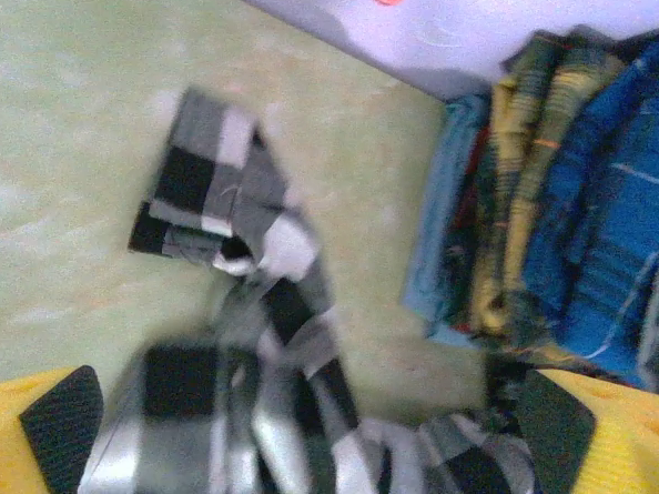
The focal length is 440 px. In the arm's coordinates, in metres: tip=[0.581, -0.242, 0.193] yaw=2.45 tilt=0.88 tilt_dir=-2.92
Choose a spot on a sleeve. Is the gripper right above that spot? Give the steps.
Sleeve: pixel (271, 328)
Where the gripper would land: (122, 319)
Error right in the picture ~ 0.077 m
Error up in the picture ~ -0.005 m
Picture right, in the arm's axes = (cos(yaw), sin(yaw)) = (cos(2.45), sin(2.45)) = (-0.770, 0.638)
Picture up, in the arm's axes = (-sin(yaw), cos(yaw)) = (-0.638, -0.770)
Move = error right * picture right + error up * picture up = 0.077 * (-0.770, 0.638) + (-0.005) * (-0.638, -0.770) = (-0.056, 0.053) m
Target = tip + move = (0.581, -0.242) + (-0.056, 0.053) = (0.525, -0.189) m
Length of the move = sqrt((-0.056)**2 + 0.053**2) = 0.077 m
Lined up (within 0.02 m)? 0.077 >= 0.02, so no
